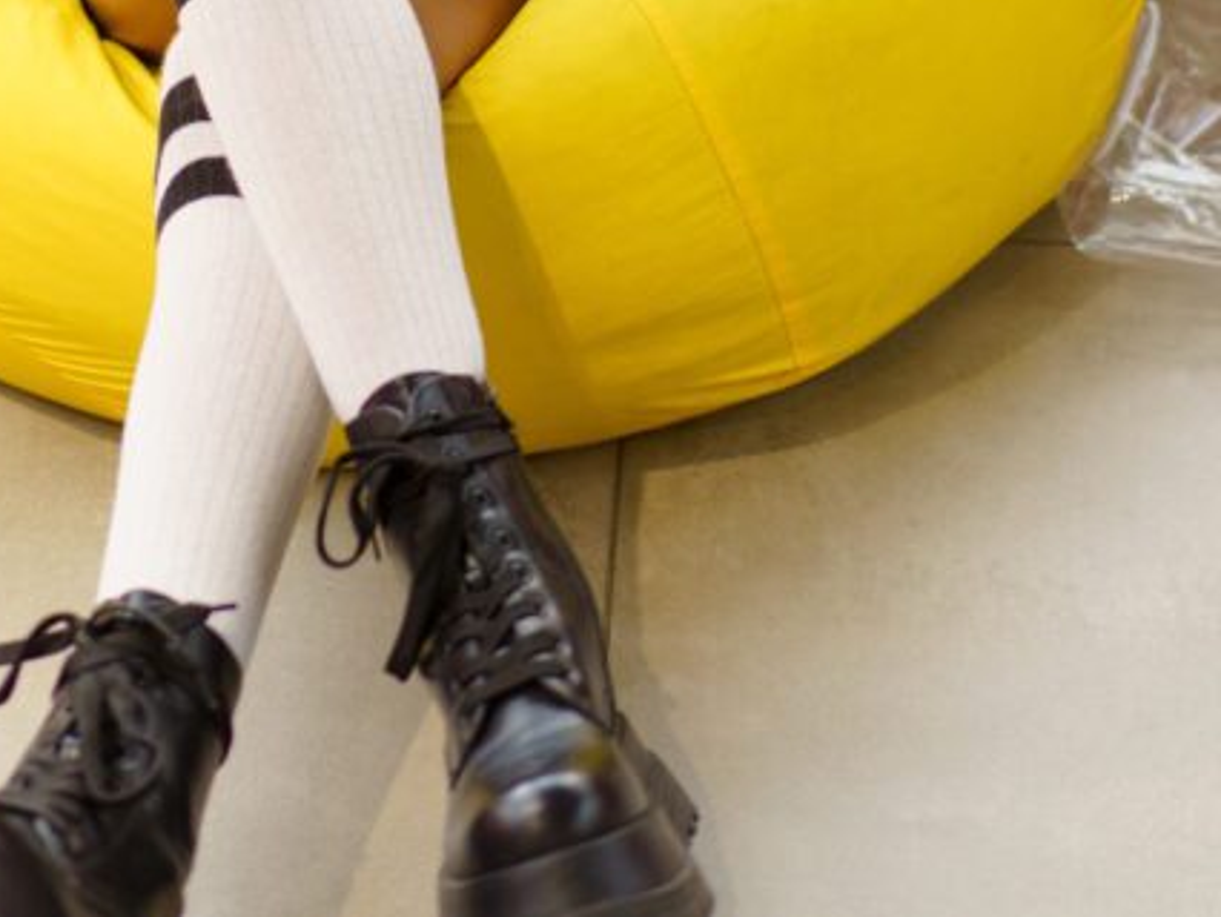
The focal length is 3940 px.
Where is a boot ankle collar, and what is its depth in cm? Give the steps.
Location: (419, 405)
Edges: (345, 425), (491, 391)
Size in the image = sqrt((491 - 345)**2 + (425 - 391)**2) = 150 px
Actual size ~ 6.9 cm
Depth = focal length * actual size / size in the image = 3940 * 6.9 / 150 = 181.2 cm
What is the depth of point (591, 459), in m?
2.18
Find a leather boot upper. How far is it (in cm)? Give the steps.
Location: (494, 626)
Edges: (402, 379), (568, 843)
Size in the image = sqrt((568 - 402)**2 + (843 - 379)**2) = 493 px
Actual size ~ 22.7 cm
Depth = focal length * actual size / size in the image = 3940 * 22.7 / 493 = 181.4 cm
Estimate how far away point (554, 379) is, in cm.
209.0
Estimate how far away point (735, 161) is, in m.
2.02
